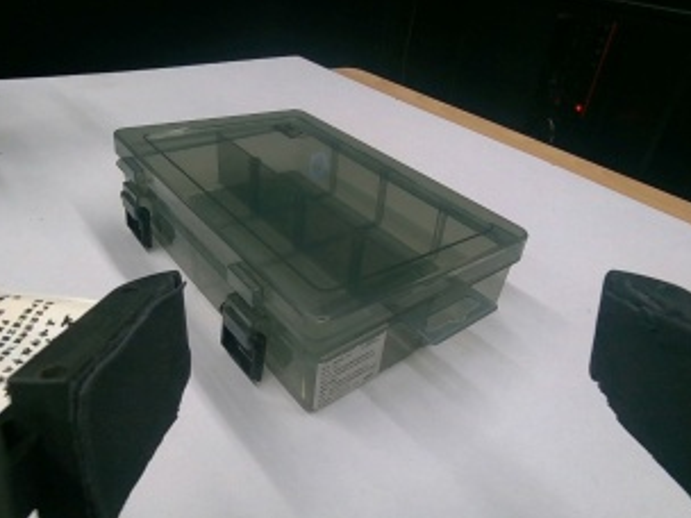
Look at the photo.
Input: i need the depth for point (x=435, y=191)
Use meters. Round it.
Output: Around 0.28 m
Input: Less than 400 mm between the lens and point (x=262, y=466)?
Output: Yep
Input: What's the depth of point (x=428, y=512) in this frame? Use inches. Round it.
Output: Around 7 in
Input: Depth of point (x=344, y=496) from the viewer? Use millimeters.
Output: Around 172 mm
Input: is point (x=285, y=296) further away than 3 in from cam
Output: Yep
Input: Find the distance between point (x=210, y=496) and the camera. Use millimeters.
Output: Around 166 mm
